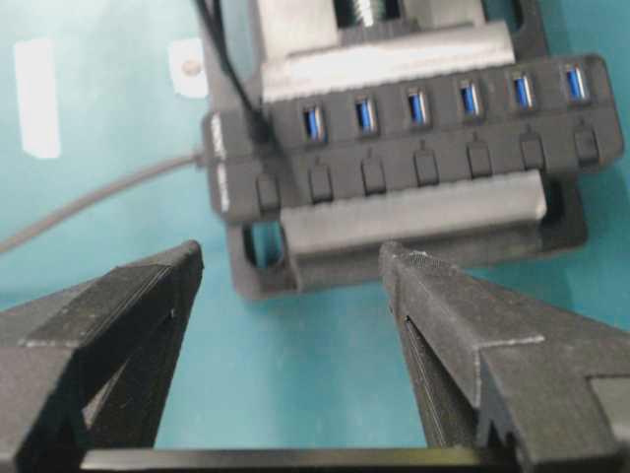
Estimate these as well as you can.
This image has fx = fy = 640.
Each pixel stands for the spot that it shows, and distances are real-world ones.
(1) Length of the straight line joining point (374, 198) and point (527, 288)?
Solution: 3.8 in
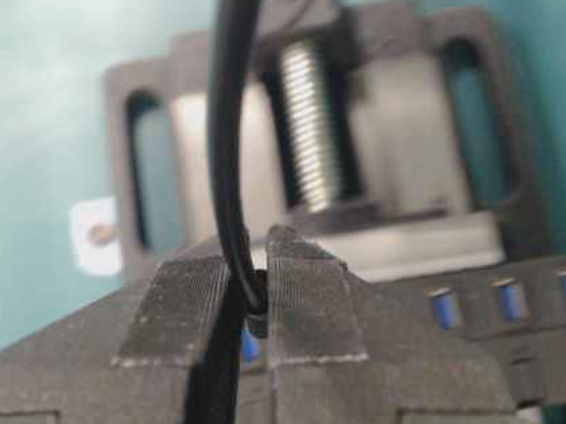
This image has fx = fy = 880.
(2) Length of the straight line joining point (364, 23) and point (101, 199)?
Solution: 4.8 in
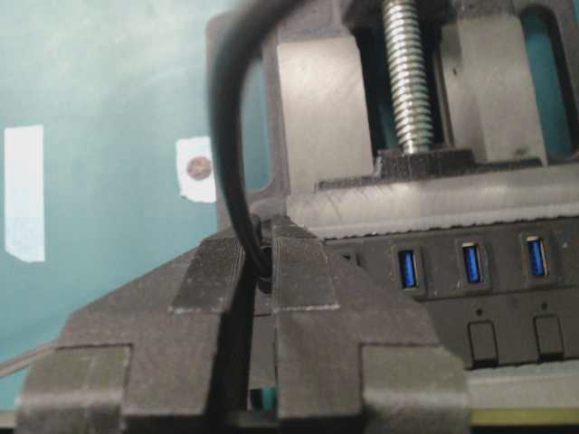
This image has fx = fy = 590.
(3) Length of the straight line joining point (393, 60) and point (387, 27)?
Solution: 0.5 in
